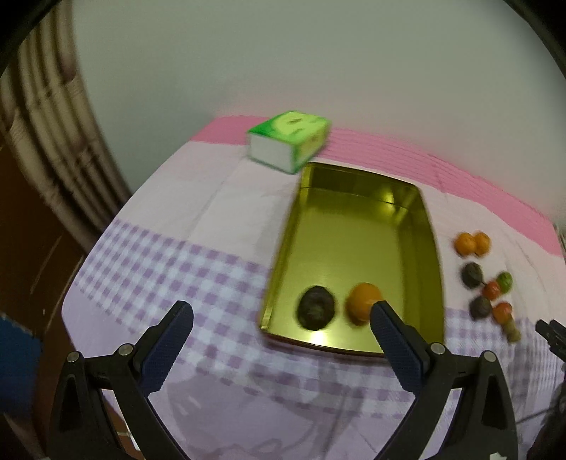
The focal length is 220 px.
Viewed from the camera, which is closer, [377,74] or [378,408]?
[378,408]

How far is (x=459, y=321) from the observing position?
0.643ft

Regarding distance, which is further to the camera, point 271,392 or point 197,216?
point 197,216

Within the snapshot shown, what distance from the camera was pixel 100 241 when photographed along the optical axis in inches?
10.68

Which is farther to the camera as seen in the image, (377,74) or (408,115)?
(408,115)

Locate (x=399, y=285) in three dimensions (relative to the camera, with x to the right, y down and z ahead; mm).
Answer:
(142, 53, 233)

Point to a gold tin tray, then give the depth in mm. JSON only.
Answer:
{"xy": [417, 226], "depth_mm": 262}

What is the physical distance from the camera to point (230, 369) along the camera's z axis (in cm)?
18.2

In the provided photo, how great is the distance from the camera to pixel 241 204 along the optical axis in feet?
1.015

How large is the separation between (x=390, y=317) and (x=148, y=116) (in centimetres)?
83.8

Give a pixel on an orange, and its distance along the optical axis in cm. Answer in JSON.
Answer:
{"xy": [363, 300], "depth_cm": 19.1}

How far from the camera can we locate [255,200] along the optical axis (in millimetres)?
314

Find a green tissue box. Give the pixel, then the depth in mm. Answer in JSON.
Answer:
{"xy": [288, 140], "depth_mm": 308}

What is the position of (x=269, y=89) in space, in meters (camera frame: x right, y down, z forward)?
(-0.031, -0.365, 0.432)

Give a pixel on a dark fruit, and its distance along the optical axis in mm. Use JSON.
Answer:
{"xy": [316, 309], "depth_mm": 195}

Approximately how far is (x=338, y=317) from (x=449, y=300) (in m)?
0.160

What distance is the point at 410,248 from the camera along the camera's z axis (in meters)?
0.263

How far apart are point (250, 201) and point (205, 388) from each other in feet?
0.823

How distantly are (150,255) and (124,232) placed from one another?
0.083 m

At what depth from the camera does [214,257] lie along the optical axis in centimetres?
25.5

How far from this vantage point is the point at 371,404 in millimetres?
156
